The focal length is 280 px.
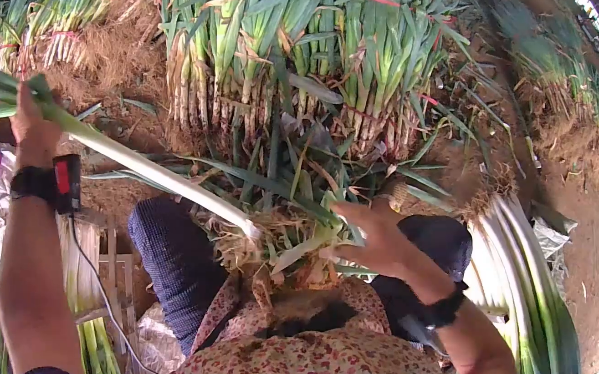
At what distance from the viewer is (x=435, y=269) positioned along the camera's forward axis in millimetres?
328

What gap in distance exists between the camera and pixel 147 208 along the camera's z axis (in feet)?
1.382

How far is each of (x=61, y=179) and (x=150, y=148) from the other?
2.391 feet

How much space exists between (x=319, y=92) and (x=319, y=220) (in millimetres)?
412

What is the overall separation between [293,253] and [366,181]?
0.373 m

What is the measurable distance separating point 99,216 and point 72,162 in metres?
0.486

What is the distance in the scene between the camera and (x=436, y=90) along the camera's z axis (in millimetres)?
1143

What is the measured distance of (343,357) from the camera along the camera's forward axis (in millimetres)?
200

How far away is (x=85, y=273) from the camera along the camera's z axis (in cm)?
53.8

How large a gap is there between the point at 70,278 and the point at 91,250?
128mm

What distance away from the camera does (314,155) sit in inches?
34.04

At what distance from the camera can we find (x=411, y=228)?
635 mm

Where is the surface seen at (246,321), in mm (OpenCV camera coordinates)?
(-64, 168, 316)

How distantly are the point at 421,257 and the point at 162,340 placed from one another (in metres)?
0.815

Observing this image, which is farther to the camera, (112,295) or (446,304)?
(112,295)

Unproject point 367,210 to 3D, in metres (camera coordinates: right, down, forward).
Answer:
(0.097, 0.032, 0.390)

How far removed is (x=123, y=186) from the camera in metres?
0.836

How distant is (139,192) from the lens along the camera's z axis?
85.9 centimetres

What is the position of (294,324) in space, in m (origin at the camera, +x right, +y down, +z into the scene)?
(-0.002, 0.156, 0.293)
